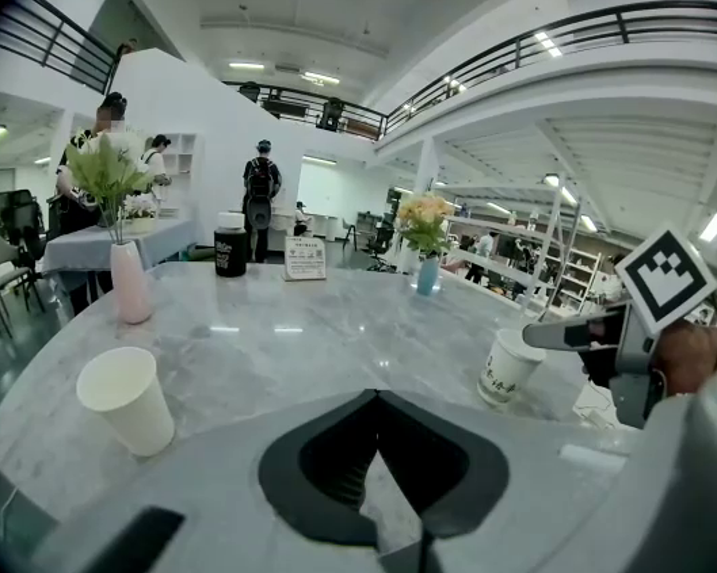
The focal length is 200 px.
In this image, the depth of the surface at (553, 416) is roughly 0.19 m.
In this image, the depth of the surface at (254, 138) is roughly 2.72 m.
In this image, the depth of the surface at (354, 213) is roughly 5.37 m.
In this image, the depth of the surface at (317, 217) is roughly 5.17 m.
